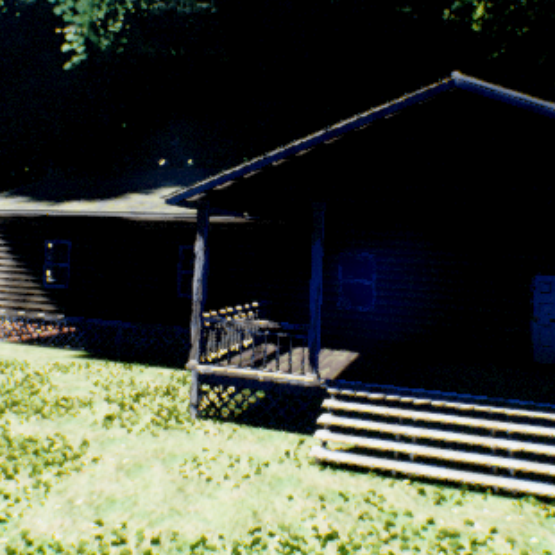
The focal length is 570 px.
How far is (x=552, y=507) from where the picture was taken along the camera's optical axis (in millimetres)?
8689

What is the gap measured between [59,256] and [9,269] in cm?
327

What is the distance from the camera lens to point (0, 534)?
697cm

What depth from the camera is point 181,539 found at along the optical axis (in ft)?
23.5

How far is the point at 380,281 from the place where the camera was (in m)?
15.9

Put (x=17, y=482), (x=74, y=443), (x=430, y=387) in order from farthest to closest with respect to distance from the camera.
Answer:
1. (x=430, y=387)
2. (x=74, y=443)
3. (x=17, y=482)

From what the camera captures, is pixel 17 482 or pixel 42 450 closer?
pixel 17 482

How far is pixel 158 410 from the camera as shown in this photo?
1242 centimetres

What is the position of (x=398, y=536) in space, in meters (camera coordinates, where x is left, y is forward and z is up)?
(-1.49, 7.58, -3.18)

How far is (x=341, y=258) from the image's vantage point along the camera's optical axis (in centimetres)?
1616

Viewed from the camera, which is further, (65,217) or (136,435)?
(65,217)

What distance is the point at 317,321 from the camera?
1130 cm

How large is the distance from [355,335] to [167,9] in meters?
13.5

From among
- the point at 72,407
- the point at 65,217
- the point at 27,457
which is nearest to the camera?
the point at 27,457

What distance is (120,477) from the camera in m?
8.90

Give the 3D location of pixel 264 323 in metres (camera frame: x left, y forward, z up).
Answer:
(0.29, 11.66, -0.87)

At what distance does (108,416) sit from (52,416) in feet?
3.66

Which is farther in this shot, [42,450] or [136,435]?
[136,435]

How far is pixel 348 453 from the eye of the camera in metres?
9.93

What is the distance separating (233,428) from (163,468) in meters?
2.23

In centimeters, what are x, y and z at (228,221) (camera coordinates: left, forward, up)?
(151, 1712, 176)

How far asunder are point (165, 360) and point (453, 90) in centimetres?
1163

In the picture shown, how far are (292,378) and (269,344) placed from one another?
4.32 meters
